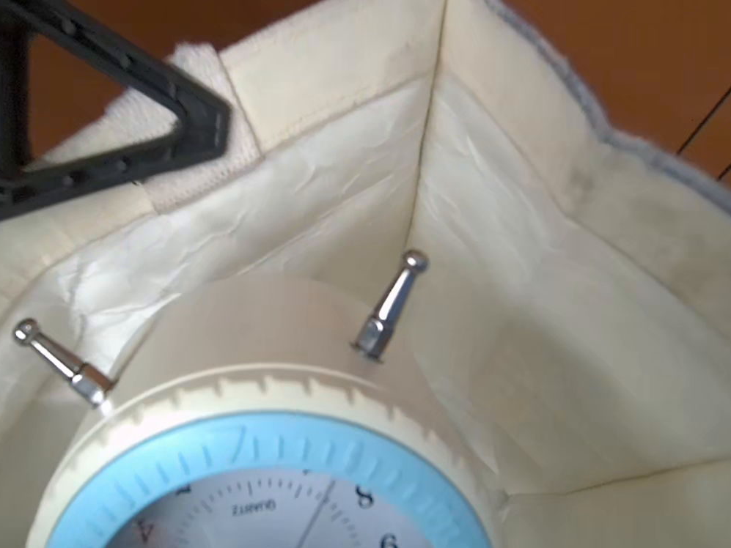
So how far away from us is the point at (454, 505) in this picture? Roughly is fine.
72 millimeters
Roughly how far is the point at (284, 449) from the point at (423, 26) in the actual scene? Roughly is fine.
135 millimeters
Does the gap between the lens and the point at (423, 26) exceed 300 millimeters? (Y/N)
N
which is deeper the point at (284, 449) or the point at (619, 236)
the point at (619, 236)
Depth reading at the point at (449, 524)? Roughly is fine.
72 millimeters
